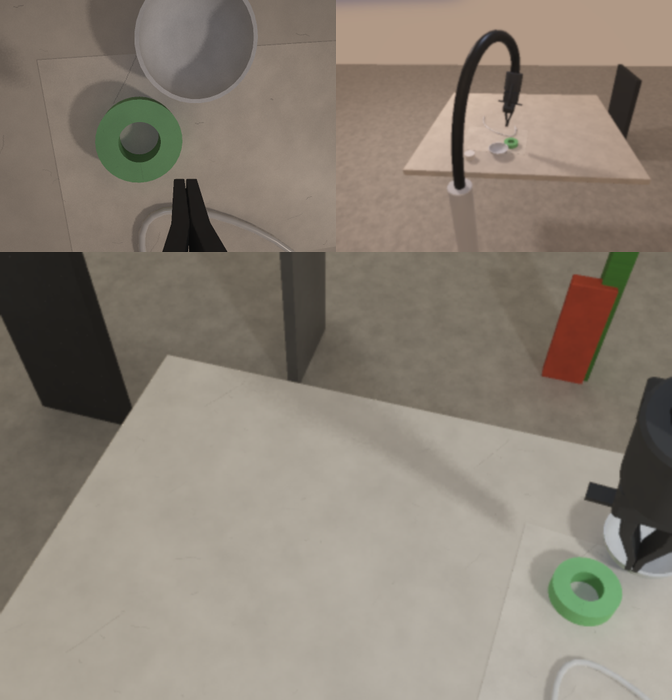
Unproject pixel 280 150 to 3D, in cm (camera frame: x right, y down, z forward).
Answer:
(10.2, 2.2, 22.6)

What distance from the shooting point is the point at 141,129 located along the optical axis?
0.674 feet

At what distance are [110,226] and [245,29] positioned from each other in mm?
197

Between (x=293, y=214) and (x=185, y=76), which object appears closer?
(x=185, y=76)

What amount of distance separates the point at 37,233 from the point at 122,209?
0.075 metres

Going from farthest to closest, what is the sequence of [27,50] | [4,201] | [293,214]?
[293,214]
[4,201]
[27,50]

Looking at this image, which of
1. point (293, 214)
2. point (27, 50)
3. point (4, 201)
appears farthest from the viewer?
point (293, 214)

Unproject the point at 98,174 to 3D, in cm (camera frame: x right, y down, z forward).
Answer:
(-5.8, 4.1, 20.9)

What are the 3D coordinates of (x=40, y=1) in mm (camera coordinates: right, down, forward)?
(-91, -88, 176)

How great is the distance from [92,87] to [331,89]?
205 mm

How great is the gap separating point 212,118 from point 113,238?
0.456 feet

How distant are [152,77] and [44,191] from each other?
0.438ft

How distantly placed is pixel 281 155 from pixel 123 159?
5.63 inches

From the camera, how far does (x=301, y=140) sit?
0.226 m

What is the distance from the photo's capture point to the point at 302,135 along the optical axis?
22.5 cm

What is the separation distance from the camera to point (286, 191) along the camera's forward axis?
0.236m

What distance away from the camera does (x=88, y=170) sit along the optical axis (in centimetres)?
20.8

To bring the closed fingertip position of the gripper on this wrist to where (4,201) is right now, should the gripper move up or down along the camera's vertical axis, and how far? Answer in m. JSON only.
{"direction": "down", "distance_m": 0.028}

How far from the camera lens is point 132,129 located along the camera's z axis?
0.205 metres

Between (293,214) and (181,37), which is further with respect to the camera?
(293,214)

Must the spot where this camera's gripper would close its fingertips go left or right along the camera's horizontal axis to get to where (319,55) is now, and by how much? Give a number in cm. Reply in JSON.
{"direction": "right", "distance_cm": 12.0}

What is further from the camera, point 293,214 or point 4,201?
point 293,214

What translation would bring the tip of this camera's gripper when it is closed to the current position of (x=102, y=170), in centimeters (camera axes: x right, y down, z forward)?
(-6.3, 0.3, 8.8)

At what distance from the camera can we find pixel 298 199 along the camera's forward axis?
0.788ft

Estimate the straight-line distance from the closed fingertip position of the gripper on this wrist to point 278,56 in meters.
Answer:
0.151

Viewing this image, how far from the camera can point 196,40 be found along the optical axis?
0.191 meters

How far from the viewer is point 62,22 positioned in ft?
0.594
